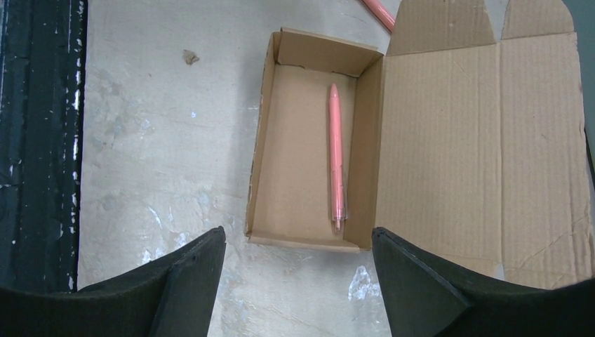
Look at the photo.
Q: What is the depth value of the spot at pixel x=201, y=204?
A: 27.8 cm.
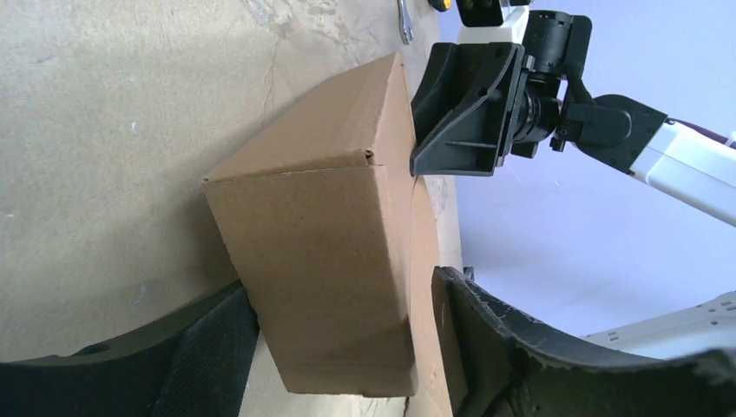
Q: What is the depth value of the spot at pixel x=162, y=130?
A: 14.1 cm.
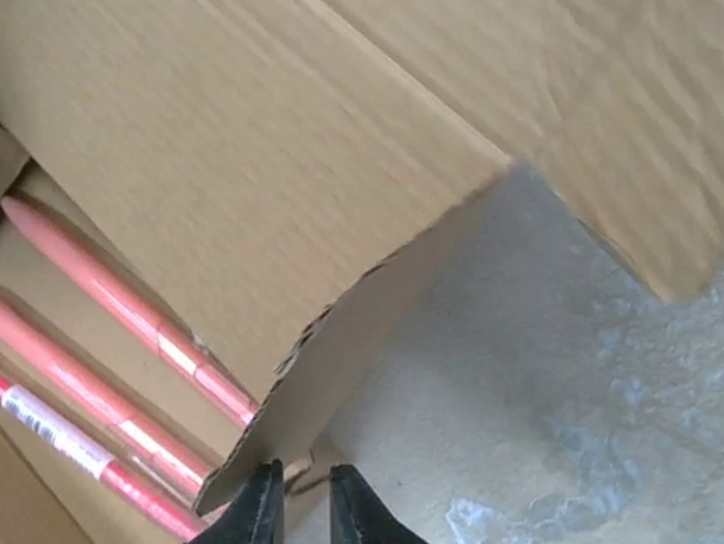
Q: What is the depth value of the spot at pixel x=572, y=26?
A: 11.1 cm.
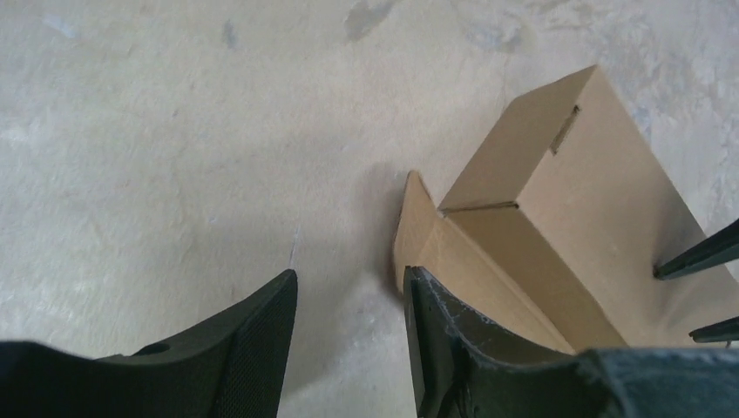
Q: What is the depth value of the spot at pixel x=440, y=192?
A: 19.1 cm.
